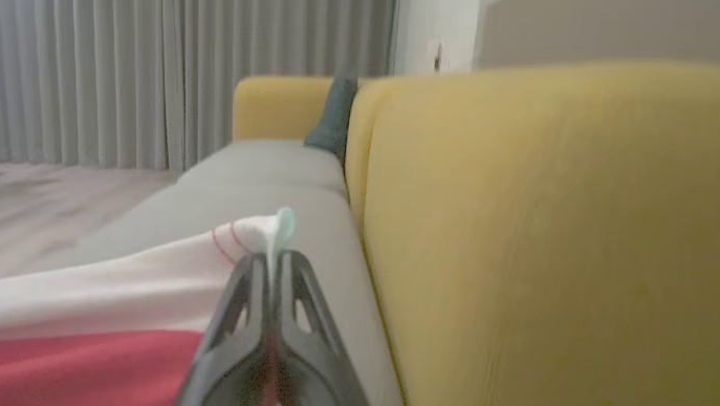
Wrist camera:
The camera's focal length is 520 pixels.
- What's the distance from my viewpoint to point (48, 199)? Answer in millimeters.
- 2536 millimeters
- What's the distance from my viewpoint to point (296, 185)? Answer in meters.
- 1.505 meters
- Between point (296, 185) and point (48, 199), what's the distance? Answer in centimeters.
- 179.8 centimeters
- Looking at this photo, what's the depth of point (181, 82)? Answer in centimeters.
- 352.5 centimeters
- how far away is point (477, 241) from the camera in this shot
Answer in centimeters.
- 44.7 centimeters
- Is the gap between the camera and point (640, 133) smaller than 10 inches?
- no
